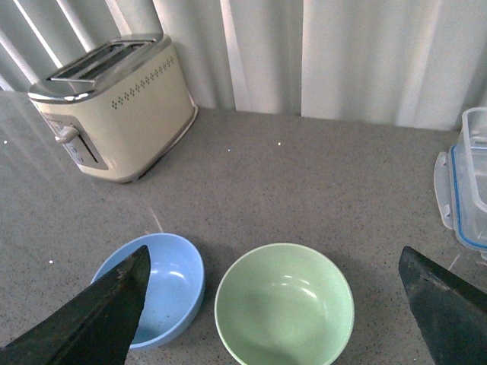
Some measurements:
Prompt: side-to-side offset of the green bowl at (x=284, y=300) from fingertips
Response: right by 3.7 centimetres

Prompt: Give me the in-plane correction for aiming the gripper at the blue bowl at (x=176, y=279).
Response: left by 9.2 centimetres, down by 21.9 centimetres

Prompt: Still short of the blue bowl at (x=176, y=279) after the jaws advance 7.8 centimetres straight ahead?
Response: yep

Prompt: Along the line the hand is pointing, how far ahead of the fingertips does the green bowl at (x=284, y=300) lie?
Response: 15.1 centimetres

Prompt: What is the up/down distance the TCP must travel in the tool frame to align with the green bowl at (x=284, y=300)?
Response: down by 20.9 centimetres

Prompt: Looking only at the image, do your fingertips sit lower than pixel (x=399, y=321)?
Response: nope

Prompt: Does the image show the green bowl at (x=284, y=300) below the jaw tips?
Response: yep

